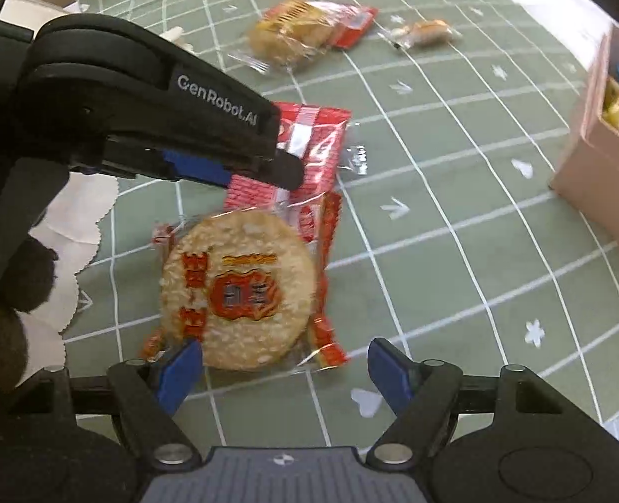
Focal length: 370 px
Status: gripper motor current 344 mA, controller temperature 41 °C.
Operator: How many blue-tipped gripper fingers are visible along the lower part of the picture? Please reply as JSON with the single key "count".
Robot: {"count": 2}
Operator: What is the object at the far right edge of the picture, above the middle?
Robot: It is a pinkish-brown box, only partly in view.
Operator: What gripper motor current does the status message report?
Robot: The reported gripper motor current is 344 mA.
Operator: Is the gap between the camera and the round rice cracker at (237, 291) smaller than 9 centimeters?
Robot: no
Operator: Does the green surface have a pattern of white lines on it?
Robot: Yes, it does.
